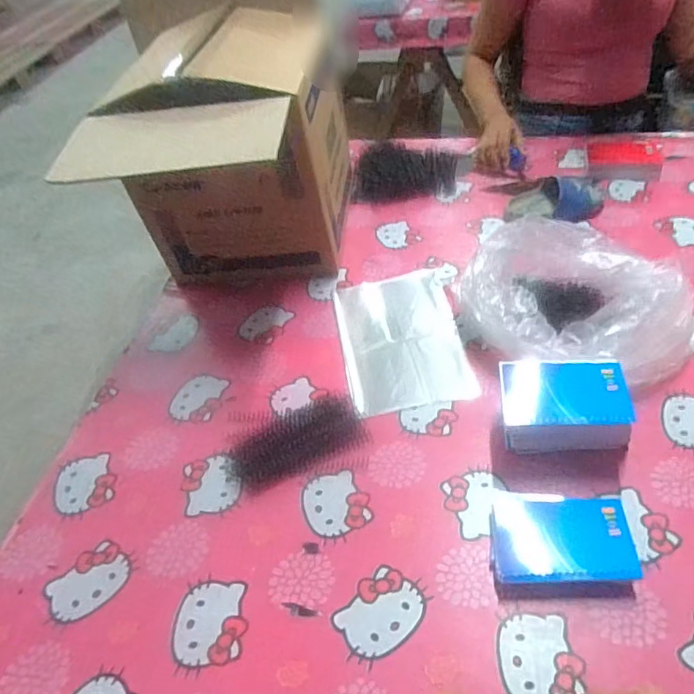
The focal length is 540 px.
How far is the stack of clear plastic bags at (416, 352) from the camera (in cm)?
78.8
